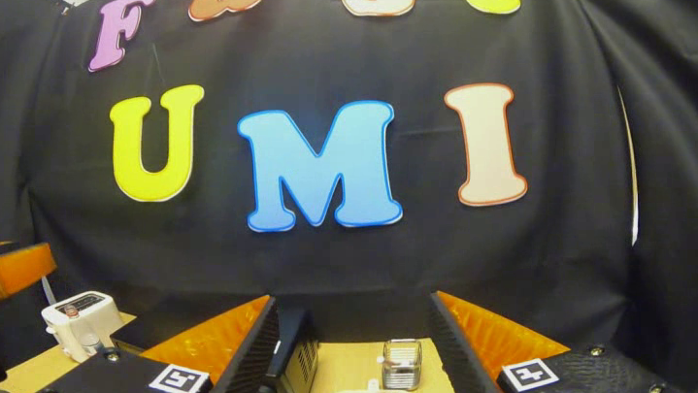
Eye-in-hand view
sensor-to-point <499, 207> distance	25 inches
point <431, 130> ↔ point <499, 207> distance	10 inches
point <216, 147> → point <342, 201> length	12 inches
point <601, 68> z-depth	21 inches
Euclidean point <601, 68>–point <397, 35>	22 inches
